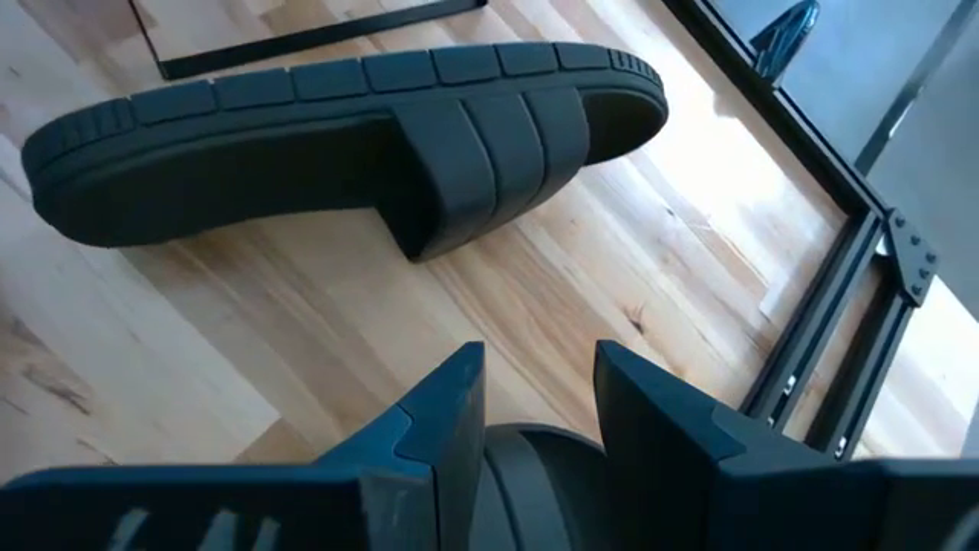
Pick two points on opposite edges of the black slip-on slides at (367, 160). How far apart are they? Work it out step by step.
Actual size ≈ 25.7 cm
Edges: (32, 198), (660, 128)
Size in the image = √((660 − 32)² + (198 − 128)²) = 632 px
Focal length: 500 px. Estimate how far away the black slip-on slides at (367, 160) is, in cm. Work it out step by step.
Depth = focal length × actual size / size in the image = 500 × 25.7 / 632 = 20.3 cm
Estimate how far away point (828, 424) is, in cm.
33.9
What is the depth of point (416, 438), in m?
0.063
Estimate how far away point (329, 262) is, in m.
0.257
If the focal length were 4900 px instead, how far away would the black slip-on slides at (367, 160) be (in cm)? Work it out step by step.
Depth = focal length × actual size / size in the image = 4900 × 25.7 / 632 = 199.3 cm
